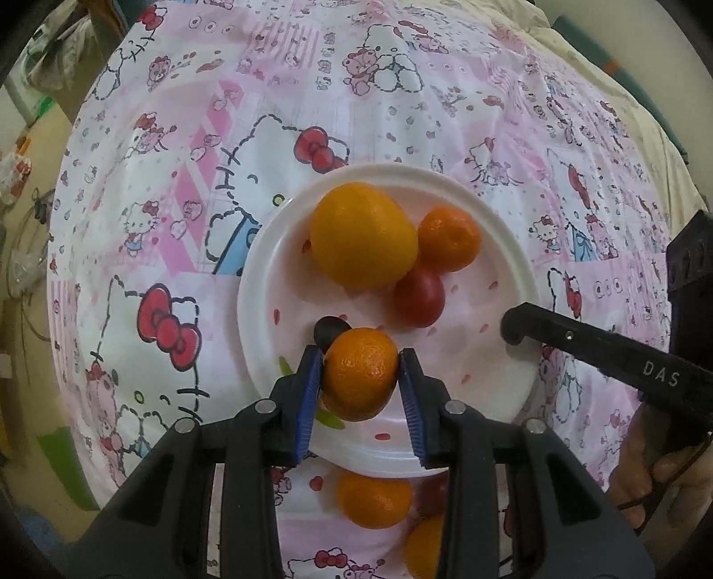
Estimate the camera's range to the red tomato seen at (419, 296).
15.8 cm
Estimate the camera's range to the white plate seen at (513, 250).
18.1 cm
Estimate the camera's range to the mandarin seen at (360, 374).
10.4 cm
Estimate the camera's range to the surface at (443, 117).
22.2 cm
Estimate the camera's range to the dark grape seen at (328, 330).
14.8 cm
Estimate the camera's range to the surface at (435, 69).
25.8 cm
